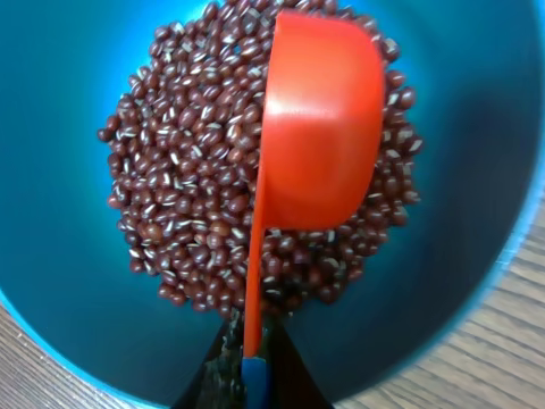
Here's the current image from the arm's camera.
<question>What is the depth value of the red scoop at column 317, row 126 in inches? Answer in JSON.</question>
<answer>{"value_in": 3.4}</answer>
<question>At what distance from the camera does the spot at pixel column 201, row 77 appear in inches? Answer in JSON.</question>
<answer>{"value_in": 5.9}</answer>
<question>Which is closer to the camera if you compare the spot at pixel column 261, row 34 and the blue bowl at column 6, row 285? Answer in JSON.</question>
<answer>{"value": "blue bowl at column 6, row 285"}</answer>
